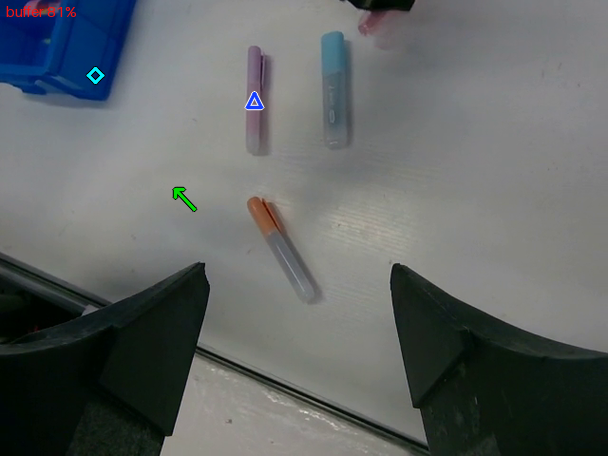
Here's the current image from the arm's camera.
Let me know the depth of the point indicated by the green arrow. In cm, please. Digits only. 43.7
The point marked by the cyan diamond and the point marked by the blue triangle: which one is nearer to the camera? point marked by the blue triangle
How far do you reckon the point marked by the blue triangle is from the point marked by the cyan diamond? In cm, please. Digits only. 24.3
